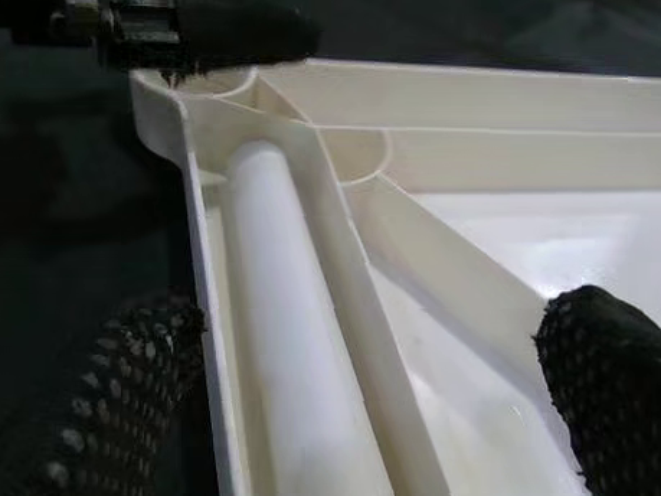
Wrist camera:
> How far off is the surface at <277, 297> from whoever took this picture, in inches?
around 6.4 inches
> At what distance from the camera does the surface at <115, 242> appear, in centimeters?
around 20.4 centimeters
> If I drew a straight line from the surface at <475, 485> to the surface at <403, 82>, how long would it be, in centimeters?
around 16.7 centimeters
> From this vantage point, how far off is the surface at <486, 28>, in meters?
around 0.392 meters
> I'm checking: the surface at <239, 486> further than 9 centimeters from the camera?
yes
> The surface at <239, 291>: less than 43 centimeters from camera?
yes
